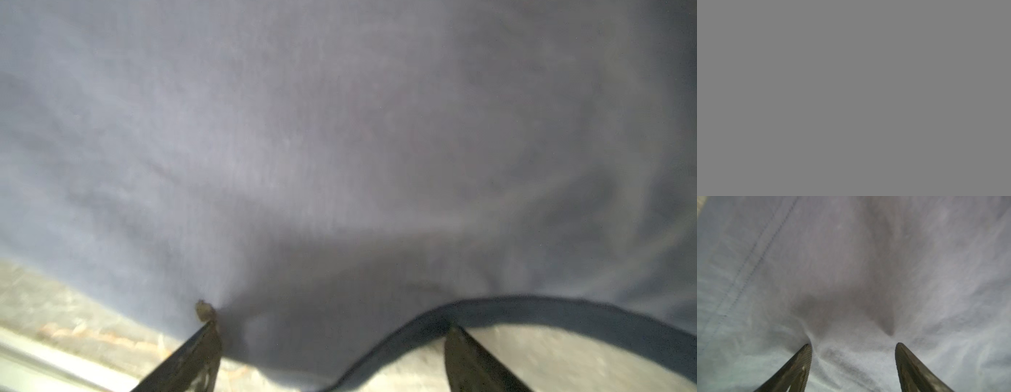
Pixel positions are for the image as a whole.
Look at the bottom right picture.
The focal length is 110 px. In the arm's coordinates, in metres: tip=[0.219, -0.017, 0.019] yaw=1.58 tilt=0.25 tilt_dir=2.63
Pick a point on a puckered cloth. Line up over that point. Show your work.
Puckered cloth: at (849, 264)
Going straight down, the gripper lands at: (851, 342)
Offset right in the picture ≈ -0.001 m
Offset up in the picture ≈ 0.070 m
Picture right, in the arm's axes = (cos(yaw), sin(yaw)) = (cos(1.58), sin(1.58)) = (-0.009, 1.000)
Picture up, in the arm's axes = (-sin(yaw), cos(yaw)) = (-1.000, -0.009)
Move = offset right × picture right + offset up × picture up = -0.001 × (-0.009, 1.000) + 0.070 × (-1.000, -0.009) = (-0.070, -0.002) m
Goal = tip + move = (0.219, -0.017) + (-0.070, -0.002) = (0.149, -0.019) m
Length of the move = √((-0.070)² + (-0.002)²) = 0.070 m
Already lined up (within 0.02 m)? 0.070 ≥ 0.02, so no
